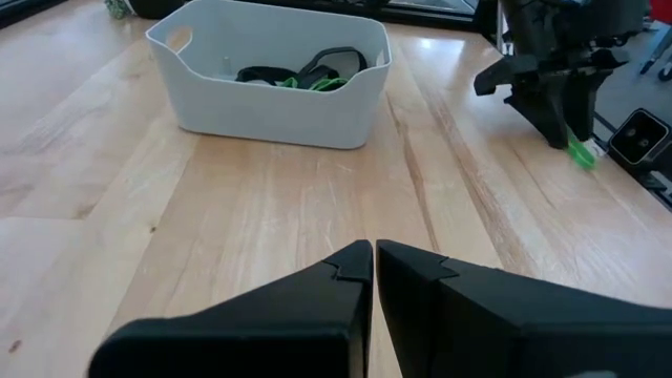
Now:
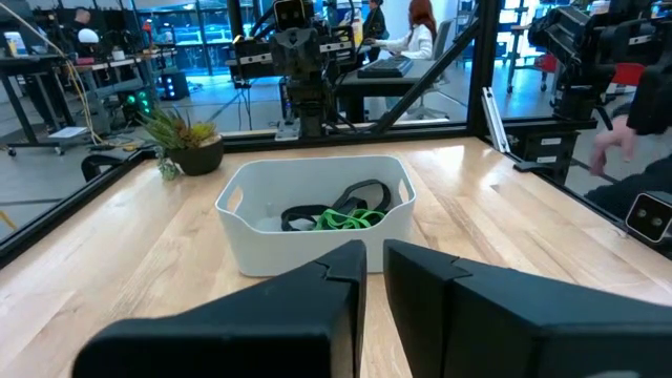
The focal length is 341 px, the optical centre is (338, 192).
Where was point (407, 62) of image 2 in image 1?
out of view
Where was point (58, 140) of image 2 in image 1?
out of view
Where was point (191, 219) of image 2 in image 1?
[135, 64]
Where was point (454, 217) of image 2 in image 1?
[432, 108]
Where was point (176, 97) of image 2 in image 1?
out of view
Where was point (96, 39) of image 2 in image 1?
out of view
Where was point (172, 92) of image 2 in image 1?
out of view
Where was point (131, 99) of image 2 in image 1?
out of view
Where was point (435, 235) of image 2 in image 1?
[406, 123]
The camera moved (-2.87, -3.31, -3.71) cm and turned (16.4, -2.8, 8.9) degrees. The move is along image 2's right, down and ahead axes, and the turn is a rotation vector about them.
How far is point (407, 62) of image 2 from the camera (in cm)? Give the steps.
Match in image 1: out of view, so can't triangulate
Depth by eye ~ 129.7 cm
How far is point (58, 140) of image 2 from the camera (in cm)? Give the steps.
Match in image 1: out of view, so can't triangulate
Depth by eye ~ 324.4 cm
